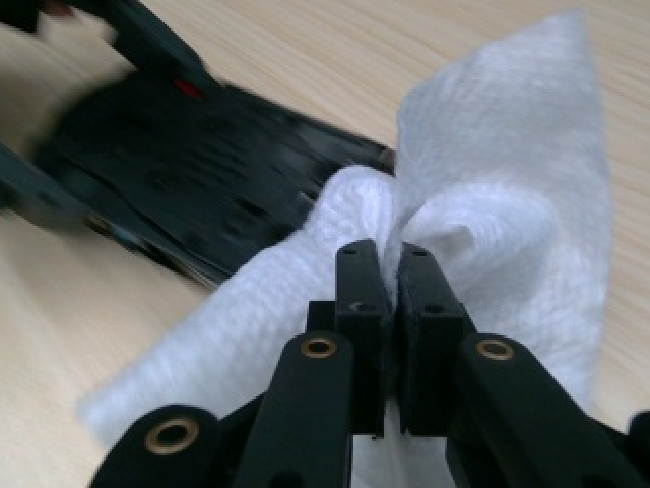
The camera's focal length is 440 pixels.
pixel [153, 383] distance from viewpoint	9.8 cm
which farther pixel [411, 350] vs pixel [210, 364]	Pixel [210, 364]
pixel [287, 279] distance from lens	10.0 cm
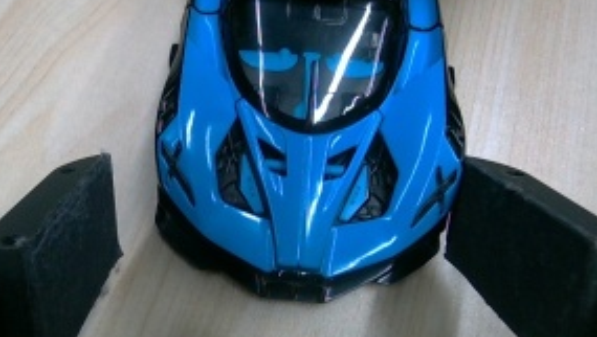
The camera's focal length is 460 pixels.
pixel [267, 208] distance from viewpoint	9.7 cm
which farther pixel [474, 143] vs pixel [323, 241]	Pixel [474, 143]
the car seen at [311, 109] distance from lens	10.2 cm
